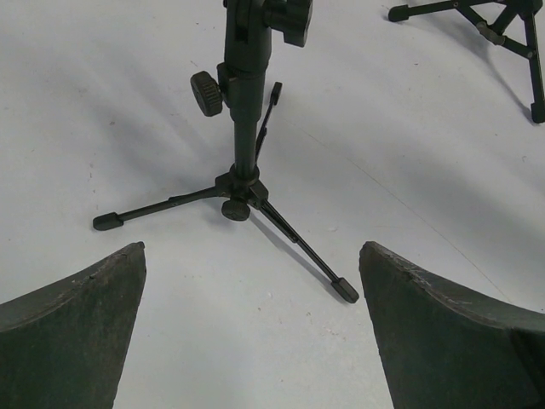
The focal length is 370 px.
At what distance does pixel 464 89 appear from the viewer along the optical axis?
392 millimetres

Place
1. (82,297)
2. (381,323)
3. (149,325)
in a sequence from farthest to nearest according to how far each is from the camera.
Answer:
(149,325)
(381,323)
(82,297)

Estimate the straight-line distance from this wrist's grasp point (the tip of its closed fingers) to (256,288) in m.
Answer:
0.147

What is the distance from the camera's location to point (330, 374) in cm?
26.8

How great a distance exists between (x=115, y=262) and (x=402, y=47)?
0.402 meters

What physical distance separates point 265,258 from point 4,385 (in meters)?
0.239

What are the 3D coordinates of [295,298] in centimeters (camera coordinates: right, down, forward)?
(1.8, 7.4, 28.8)

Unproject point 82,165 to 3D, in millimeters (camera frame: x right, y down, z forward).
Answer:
(-170, -35, 318)

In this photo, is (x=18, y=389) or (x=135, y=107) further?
(x=135, y=107)

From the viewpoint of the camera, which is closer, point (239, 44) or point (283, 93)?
point (239, 44)

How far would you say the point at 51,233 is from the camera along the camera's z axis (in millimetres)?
291

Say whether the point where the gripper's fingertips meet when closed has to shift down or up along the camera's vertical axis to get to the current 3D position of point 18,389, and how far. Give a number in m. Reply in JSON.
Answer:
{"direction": "down", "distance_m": 0.017}

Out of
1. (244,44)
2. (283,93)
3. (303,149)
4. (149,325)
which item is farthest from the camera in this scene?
(283,93)

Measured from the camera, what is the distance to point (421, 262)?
31.0cm

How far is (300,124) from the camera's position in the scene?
356mm

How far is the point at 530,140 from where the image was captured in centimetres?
37.2

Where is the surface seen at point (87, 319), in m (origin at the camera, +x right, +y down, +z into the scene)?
(-0.050, 0.031, 0.095)

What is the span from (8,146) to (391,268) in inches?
13.82

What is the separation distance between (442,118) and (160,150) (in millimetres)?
279

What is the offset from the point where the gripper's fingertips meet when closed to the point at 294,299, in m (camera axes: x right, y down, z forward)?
(0.025, 0.055, 0.139)

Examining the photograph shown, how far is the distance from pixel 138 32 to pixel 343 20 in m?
0.229

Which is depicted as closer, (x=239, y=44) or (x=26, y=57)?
(x=239, y=44)

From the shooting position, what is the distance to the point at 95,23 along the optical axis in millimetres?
388

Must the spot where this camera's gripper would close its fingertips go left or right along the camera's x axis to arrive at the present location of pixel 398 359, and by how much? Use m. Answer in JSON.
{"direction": "right", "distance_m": 0.046}

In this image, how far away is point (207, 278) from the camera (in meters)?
0.288

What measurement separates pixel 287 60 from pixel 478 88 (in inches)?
8.01

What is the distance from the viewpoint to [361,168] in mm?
342
